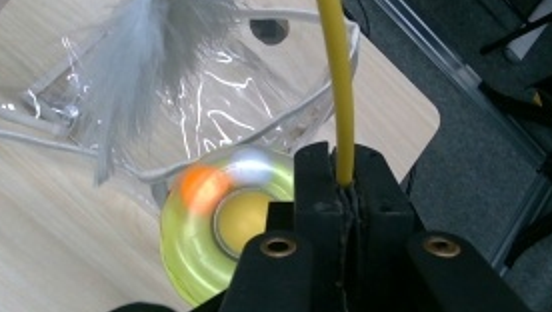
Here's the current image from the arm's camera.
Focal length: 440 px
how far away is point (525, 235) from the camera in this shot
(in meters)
Approx. 1.266 m.
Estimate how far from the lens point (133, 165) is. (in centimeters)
Approx. 44.9 cm.
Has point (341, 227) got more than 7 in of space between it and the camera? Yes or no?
No.
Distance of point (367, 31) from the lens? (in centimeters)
Approx. 128.4 cm.
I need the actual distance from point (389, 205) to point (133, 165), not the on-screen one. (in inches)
Approx. 15.9 in.
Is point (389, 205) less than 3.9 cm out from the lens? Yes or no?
No.
